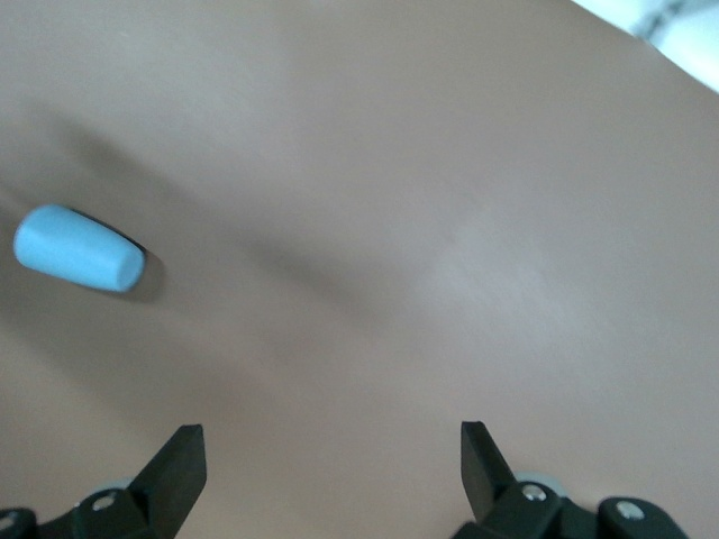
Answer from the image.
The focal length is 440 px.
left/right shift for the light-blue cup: left by 30.7cm
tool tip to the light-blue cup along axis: 30.6cm
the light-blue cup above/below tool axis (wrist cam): up by 5.4cm
